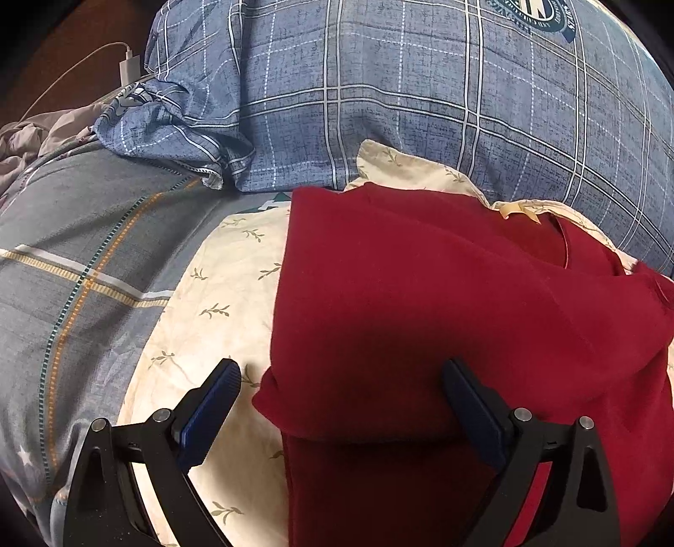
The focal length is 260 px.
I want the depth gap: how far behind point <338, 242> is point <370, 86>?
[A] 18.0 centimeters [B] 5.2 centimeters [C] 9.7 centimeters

B

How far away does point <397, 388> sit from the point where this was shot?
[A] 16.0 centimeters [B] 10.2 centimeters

B

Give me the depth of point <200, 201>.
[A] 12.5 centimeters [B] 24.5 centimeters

B

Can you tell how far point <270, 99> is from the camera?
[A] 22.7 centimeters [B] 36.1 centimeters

A

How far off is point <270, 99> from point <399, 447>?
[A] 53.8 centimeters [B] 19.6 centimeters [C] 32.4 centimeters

C

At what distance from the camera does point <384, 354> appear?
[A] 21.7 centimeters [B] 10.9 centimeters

B

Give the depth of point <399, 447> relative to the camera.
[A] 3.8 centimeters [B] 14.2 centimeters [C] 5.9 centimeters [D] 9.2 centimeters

D

